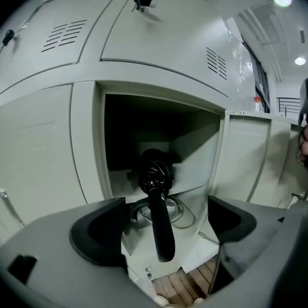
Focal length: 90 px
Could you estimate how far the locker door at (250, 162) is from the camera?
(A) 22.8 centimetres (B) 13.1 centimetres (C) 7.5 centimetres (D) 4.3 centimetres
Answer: (B)
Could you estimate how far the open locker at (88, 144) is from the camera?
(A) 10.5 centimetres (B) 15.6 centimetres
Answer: (A)
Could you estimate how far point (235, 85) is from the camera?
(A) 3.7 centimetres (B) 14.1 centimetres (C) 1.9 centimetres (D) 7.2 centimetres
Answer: (B)
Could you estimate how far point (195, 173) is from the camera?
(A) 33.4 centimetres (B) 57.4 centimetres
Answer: (A)
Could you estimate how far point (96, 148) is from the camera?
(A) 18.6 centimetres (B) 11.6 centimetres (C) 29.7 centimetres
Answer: (B)
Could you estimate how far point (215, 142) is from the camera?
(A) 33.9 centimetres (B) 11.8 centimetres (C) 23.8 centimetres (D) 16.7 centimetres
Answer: (C)
